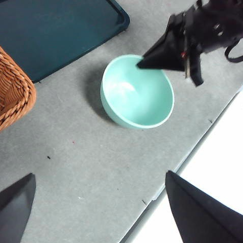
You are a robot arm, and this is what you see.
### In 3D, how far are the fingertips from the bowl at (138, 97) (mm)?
310

